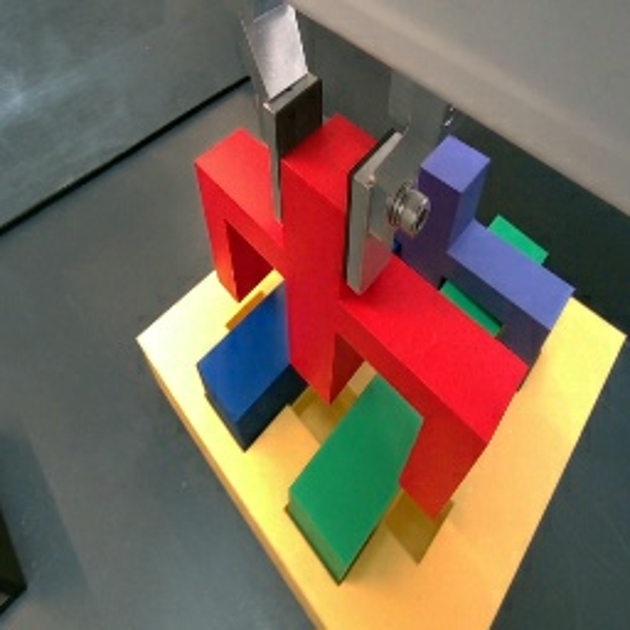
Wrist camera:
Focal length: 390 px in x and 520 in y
does the spot at (205, 232) sit closer to the lens than the spot at (299, 569) does
True or false?
=> False
How far from the spot at (495, 554) is the spot at (596, 372)?
=> 11.6 cm
the spot at (495, 554) or the spot at (596, 372) nearer to camera
=> The spot at (495, 554)
Answer this for the image: the spot at (35, 498) closer to the camera than the spot at (463, 434)? True or false?
=> False
Tell me how far it is between the spot at (279, 33) and the spot at (35, 498).
=> 27.8 cm
What distance is the spot at (279, 33) from the camera at?
=> 11.9 cm
